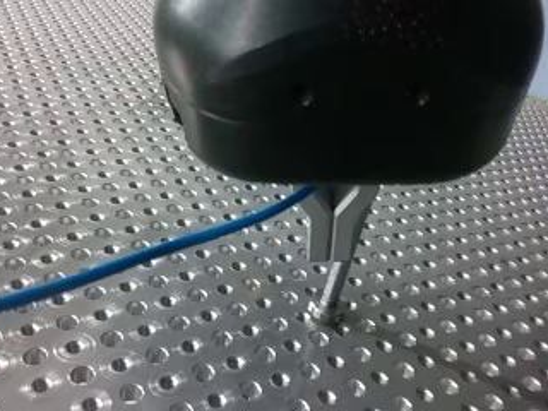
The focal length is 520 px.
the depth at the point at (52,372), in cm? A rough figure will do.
The point at (52,372) sits about 20 cm away.
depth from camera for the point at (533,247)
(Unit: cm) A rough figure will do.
It's 35 cm away.
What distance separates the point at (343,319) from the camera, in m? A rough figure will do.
Somewhere near 0.25 m.
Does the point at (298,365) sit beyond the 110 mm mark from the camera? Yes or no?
Yes.
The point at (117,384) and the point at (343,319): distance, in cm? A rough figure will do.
11 cm or so.
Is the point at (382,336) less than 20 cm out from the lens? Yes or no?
No.
